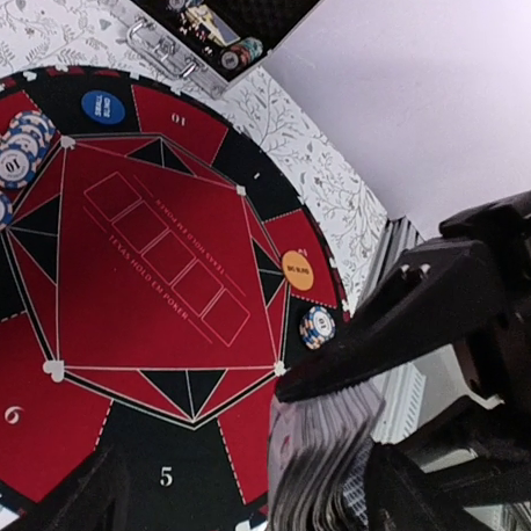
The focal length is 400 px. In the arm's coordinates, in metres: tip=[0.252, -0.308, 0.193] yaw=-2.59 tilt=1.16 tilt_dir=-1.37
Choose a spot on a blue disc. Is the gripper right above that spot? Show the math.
Blue disc: pixel (102, 107)
Where the gripper would land: (246, 465)
Error right in the picture ≈ -0.050 m
Error up in the picture ≈ 0.329 m
Picture right, in the arm's axes = (cos(yaw), sin(yaw)) = (cos(-2.59), sin(-2.59)) = (-0.852, -0.524)
Picture up, in the arm's axes = (-sin(yaw), cos(yaw)) = (0.524, -0.852)
Move = error right · picture right + error up · picture up = -0.050 · (-0.852, -0.524) + 0.329 · (0.524, -0.852) = (0.215, -0.254) m
Goal = tip + move = (0.252, -0.308) + (0.215, -0.254) = (0.467, -0.562) m
Distance to move = √(0.215² + (-0.254)²) = 0.333 m
Lined up (within 0.02 m)? 0.333 ≥ 0.02, so no
